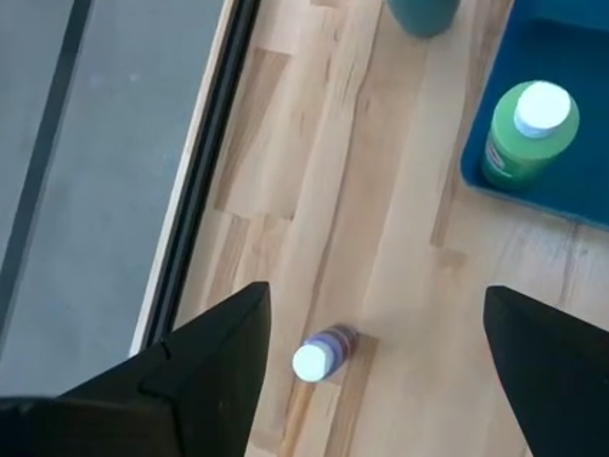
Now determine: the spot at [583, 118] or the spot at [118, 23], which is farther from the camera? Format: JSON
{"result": "spot at [118, 23]"}
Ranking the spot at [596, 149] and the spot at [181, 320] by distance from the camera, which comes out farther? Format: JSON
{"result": "spot at [181, 320]"}
